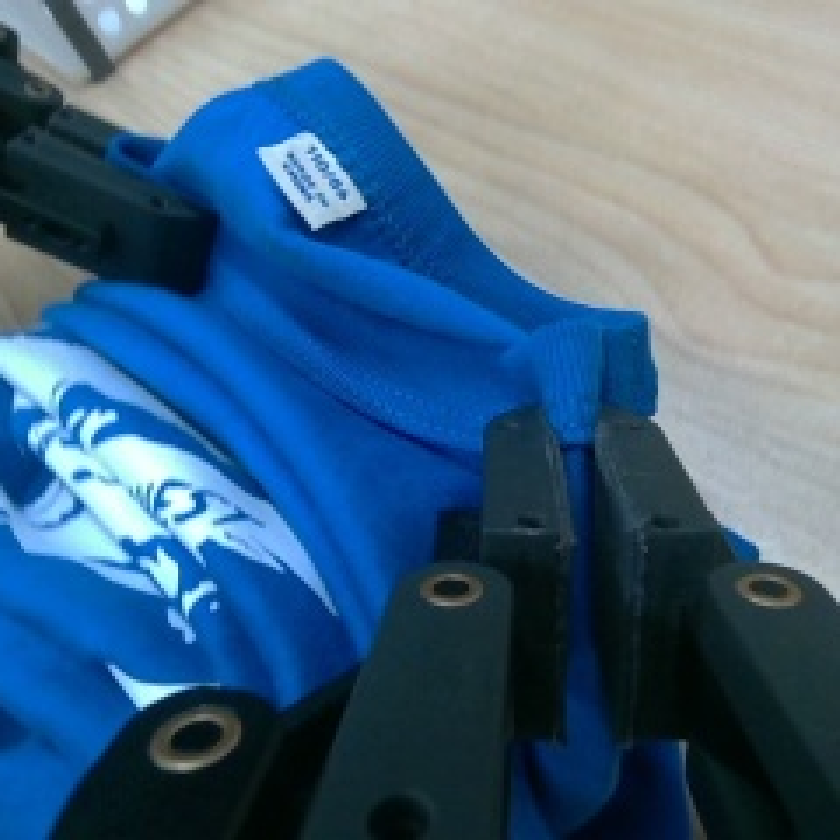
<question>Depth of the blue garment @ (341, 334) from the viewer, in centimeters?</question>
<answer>I'd estimate 12.5 centimeters.</answer>
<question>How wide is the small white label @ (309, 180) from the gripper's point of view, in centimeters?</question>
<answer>About 1.0 centimeters.</answer>
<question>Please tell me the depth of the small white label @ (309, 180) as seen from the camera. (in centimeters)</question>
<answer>The depth is 12.4 centimeters.</answer>
